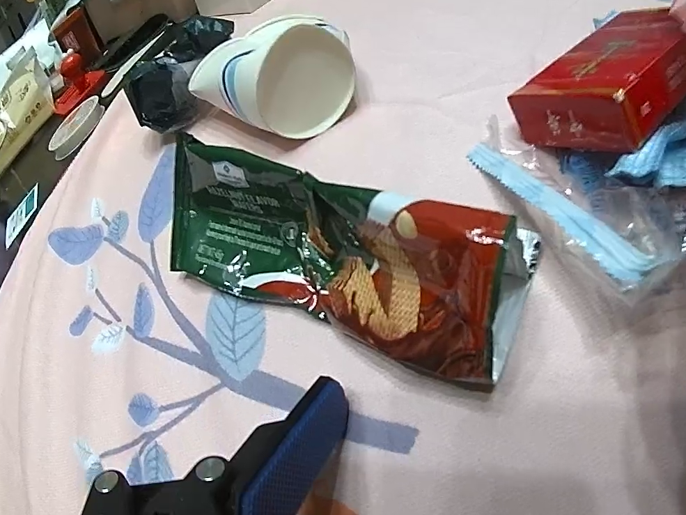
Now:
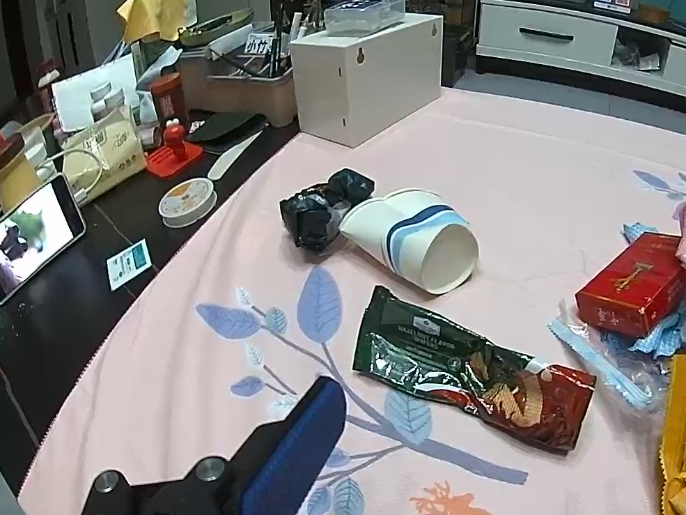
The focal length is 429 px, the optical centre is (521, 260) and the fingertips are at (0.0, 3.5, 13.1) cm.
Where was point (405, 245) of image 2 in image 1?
[237, 75]
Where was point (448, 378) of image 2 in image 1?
[285, 260]
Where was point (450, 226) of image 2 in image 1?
[289, 31]
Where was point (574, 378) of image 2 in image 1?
[464, 225]
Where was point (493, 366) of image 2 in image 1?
[329, 225]
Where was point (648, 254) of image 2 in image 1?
[629, 32]
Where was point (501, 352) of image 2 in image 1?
[328, 192]
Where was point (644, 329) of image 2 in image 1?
[631, 135]
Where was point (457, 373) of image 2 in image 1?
[296, 250]
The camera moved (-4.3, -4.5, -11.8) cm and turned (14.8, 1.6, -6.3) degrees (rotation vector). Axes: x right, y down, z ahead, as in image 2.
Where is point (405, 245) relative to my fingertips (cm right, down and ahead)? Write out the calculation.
Match in image 1: (237, 75)
Lens distortion: too large to triangulate
Depth ≈ 27.6 cm
Right of the camera = (x - centre x) · depth / focal length = (405 - 521) · 27.6 / 429 = -7.5 cm
Down from the camera = (y - centre y) · depth / focal length = (245 - 260) · 27.6 / 429 = -1.0 cm
From the fingertips = (right, down, depth) - fingertips = (-7.5, -1.0, 27.6) - (0.0, 3.5, 13.1) = (-7.5, -4.5, 14.5) cm
Would closing now pinch that exact spot? no
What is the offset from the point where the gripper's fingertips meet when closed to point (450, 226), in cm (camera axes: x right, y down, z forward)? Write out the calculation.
Match in image 1: (289, 31)
Lens distortion: too large to triangulate
Depth ≈ 27.9 cm
Right of the camera = (x - centre x) · depth / focal length = (450 - 521) · 27.9 / 429 = -4.6 cm
Down from the camera = (y - centre y) · depth / focal length = (226 - 260) · 27.9 / 429 = -2.2 cm
From the fingertips = (right, down, depth) - fingertips = (-4.6, -2.2, 27.9) - (0.0, 3.5, 13.1) = (-4.6, -5.7, 14.8) cm
Would closing now pinch that exact spot? no
